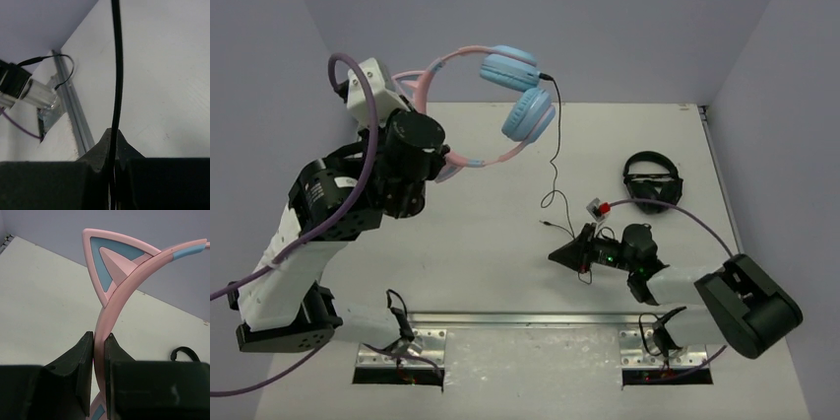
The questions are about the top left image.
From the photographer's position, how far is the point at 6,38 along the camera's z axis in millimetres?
642

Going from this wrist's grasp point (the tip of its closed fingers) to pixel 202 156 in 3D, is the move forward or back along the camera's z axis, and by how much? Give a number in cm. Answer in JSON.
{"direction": "forward", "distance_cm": 4.3}

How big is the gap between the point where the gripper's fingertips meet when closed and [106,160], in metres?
0.067

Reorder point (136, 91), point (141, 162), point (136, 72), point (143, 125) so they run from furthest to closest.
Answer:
point (136, 72)
point (136, 91)
point (143, 125)
point (141, 162)

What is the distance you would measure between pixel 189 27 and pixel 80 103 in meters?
0.273

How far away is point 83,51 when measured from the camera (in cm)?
52.5

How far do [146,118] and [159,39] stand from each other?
161mm

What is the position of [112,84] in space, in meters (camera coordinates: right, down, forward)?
(0.015, -0.043, 0.362)

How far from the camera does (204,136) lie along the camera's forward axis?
19.9cm

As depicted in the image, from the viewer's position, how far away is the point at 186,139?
0.212 m

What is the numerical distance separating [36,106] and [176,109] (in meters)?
0.377

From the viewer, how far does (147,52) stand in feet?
1.081

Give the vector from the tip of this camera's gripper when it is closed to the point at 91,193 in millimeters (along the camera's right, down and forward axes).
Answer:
(-9, -3, -106)

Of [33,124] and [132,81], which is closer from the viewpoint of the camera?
[132,81]

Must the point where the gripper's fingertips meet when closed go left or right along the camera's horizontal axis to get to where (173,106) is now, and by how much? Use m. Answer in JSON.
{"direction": "right", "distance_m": 0.093}

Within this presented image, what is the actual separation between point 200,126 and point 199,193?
0.674 ft

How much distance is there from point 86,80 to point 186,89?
0.263 m

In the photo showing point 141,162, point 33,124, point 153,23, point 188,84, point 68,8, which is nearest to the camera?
point 141,162

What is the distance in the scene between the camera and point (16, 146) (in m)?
0.566

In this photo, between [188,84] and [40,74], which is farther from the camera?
[40,74]

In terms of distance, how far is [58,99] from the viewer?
0.480 m

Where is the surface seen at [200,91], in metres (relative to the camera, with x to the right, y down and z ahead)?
(0.129, -0.018, 0.225)

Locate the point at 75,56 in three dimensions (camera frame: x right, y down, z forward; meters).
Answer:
(-0.091, -0.154, 0.548)

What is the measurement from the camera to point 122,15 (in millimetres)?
455

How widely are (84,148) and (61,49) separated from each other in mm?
456

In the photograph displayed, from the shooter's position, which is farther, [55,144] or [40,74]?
[40,74]

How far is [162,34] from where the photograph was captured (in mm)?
322
